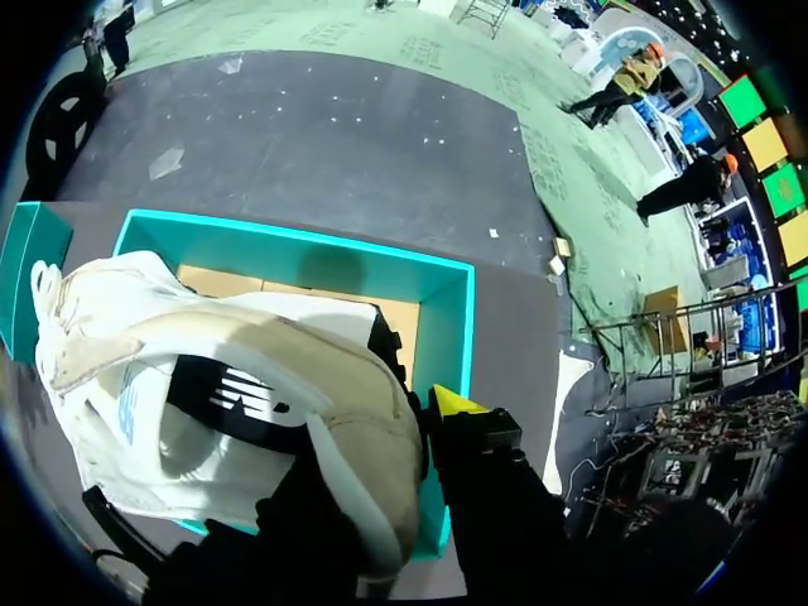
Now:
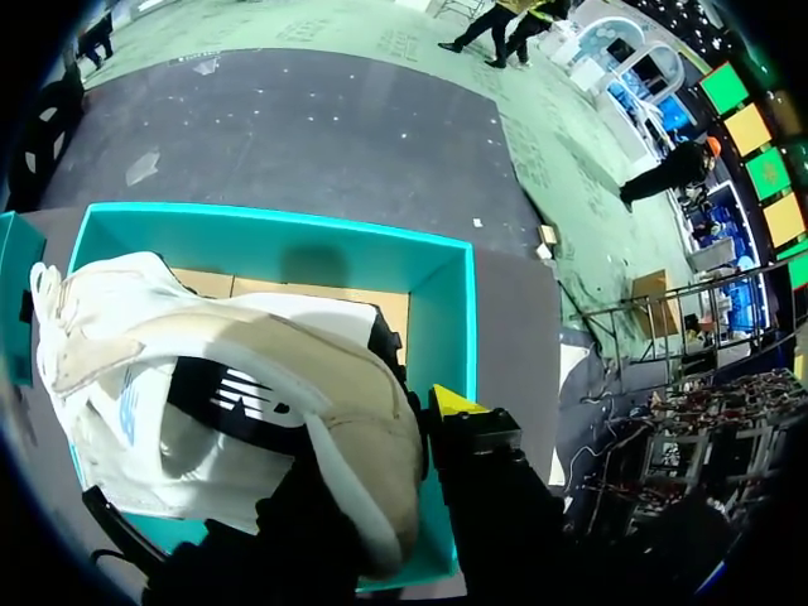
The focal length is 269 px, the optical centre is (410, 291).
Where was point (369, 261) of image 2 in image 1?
[384, 275]
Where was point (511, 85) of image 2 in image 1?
[533, 94]
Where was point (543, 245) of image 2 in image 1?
[557, 258]
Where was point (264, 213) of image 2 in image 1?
[295, 232]
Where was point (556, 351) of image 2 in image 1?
[555, 364]
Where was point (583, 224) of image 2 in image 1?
[598, 237]
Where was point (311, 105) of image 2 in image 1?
[333, 108]
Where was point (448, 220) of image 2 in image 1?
[465, 229]
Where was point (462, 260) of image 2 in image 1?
[465, 281]
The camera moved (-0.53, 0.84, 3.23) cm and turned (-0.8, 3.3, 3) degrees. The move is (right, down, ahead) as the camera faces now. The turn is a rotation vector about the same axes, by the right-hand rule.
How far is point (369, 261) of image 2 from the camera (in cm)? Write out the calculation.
Same point in image 1: (384, 275)
Lens distortion: small
Without the rotation = (384, 275) rotated by (0.8, -3.3, -3) degrees = (367, 273)
Disparity in y = 273 − 261 = 12 px
Pixels from centre = 273 − 291 = -18 px
Depth = (focal length × move down − pixels from centre × move ahead) / disparity = (269 × 0.84 − (-18) × 3.23) / 12 = (225.96 − (-58.14)) / 12 = 284.1 / 12 = 23.7 cm
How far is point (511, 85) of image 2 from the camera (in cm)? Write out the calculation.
Same point in image 1: (533, 94)
Lens distortion: too large to triangulate
Depth by eye ≈ 213.8 cm
